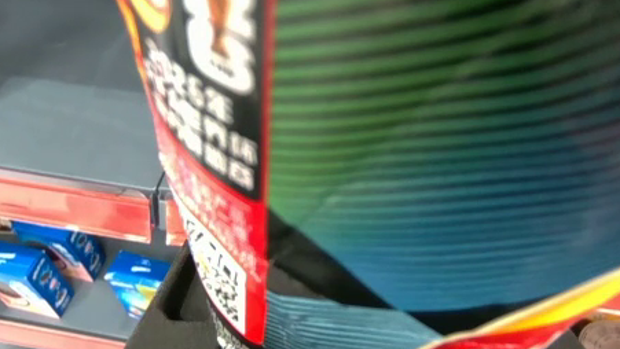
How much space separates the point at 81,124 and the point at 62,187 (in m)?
0.071

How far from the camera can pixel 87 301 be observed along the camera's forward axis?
68.9cm

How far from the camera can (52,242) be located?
0.645 m

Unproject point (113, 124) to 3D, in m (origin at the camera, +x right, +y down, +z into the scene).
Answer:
(-0.182, -0.046, 0.417)

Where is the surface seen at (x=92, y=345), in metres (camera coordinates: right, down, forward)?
(-0.331, 0.261, 0.665)

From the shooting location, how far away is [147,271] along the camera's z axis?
0.572 meters

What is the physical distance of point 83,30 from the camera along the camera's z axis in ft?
1.650

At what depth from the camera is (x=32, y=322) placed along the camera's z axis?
67.5 centimetres

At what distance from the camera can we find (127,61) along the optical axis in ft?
1.543

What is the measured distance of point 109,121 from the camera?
418 mm

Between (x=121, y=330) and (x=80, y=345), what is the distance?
7.5cm

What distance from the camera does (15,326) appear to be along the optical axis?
672 millimetres

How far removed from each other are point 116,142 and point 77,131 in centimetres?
4.2

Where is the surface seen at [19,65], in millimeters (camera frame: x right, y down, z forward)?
(-305, -115, 473)

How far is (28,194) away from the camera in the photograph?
38.5 centimetres
